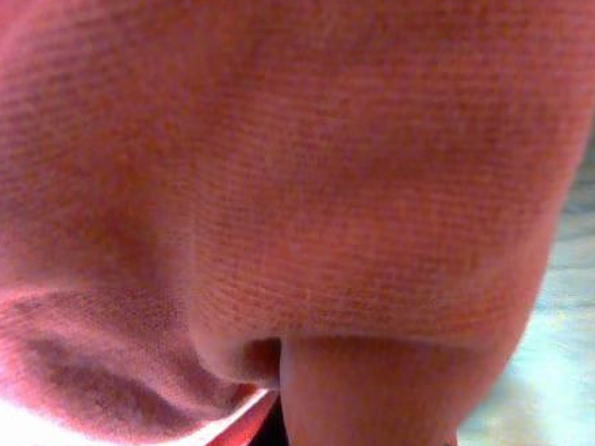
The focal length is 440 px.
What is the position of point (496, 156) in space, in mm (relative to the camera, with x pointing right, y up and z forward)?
(31, 10, 65)

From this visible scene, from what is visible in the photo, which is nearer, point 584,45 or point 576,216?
point 584,45

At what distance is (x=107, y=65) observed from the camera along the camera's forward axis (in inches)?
2.98

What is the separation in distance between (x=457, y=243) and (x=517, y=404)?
0.266 ft

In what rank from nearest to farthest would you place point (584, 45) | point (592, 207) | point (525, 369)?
point (584, 45), point (592, 207), point (525, 369)

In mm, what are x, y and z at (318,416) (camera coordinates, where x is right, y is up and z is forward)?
(3, -29, 66)

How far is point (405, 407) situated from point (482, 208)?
3.3 cm

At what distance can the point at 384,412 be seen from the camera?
0.212ft

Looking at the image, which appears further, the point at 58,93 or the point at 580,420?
the point at 580,420

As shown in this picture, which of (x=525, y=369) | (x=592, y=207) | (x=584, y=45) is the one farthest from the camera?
(x=525, y=369)

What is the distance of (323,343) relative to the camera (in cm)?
7.6

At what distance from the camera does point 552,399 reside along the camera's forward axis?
11.5 cm

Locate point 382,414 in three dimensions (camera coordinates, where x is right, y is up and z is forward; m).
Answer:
(0.013, -0.029, 0.065)

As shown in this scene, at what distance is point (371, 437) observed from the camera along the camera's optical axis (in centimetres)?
6.3

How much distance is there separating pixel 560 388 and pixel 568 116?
8.5 cm

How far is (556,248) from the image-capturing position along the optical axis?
89 millimetres

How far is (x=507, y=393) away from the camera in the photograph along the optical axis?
0.12 metres

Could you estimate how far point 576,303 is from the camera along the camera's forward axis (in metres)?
0.10

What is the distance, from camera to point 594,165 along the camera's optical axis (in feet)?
0.25

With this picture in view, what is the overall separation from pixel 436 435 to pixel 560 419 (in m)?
0.09

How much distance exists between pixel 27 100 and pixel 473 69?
0.07 meters
